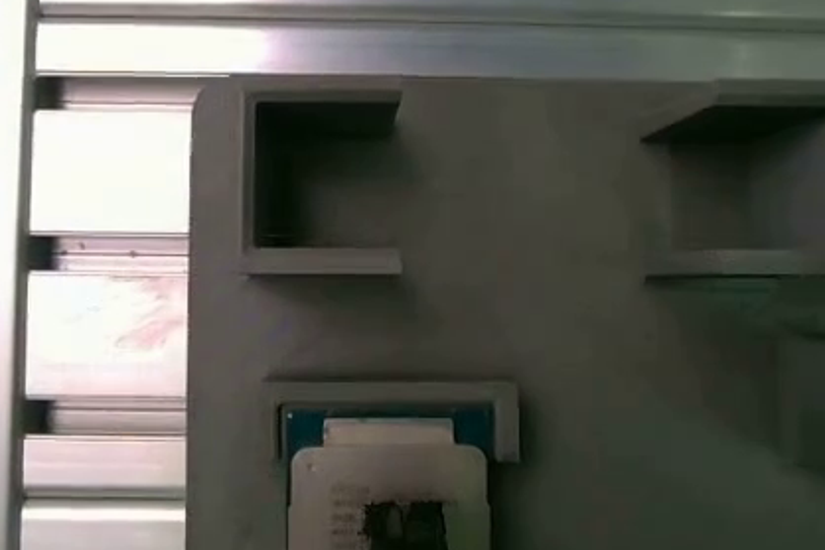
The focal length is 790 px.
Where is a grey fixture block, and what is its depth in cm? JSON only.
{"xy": [770, 168], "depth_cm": 17.6}
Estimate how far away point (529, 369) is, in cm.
18.3
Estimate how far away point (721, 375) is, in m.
0.184
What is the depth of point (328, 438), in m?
0.168
